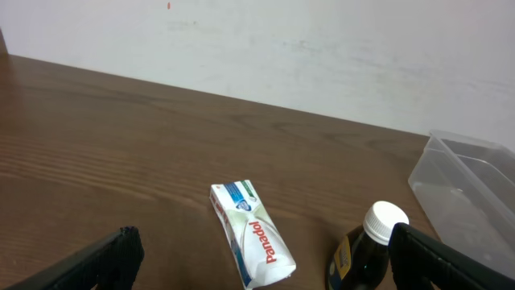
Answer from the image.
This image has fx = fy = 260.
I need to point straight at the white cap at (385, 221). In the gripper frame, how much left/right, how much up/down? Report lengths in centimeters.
Right 9.8cm, down 7.0cm
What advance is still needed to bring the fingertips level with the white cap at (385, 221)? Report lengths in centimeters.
8.6cm
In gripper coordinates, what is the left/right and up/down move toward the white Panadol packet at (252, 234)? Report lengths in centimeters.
Left 0.8cm, down 12.4cm
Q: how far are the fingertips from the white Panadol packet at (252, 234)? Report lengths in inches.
7.0in
